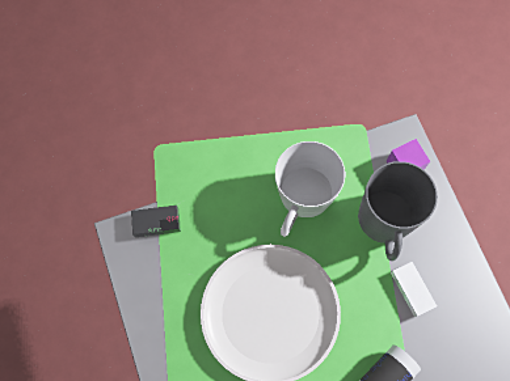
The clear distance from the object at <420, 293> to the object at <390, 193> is 2.0 cm.
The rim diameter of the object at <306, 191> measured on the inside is 9.3 cm.
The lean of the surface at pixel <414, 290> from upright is 90 deg.
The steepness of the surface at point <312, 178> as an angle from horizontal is 1 deg.
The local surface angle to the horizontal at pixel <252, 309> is 0 deg.
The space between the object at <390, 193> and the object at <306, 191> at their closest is 2.9 cm.
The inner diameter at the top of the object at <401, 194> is 8.8 cm.
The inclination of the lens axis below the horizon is 70 deg.
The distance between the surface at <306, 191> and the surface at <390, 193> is 12.5 cm.
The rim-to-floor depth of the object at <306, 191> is 7.5 cm.
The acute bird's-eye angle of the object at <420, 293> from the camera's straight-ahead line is 21 deg.
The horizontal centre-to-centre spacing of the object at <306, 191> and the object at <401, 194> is 12.2 cm.
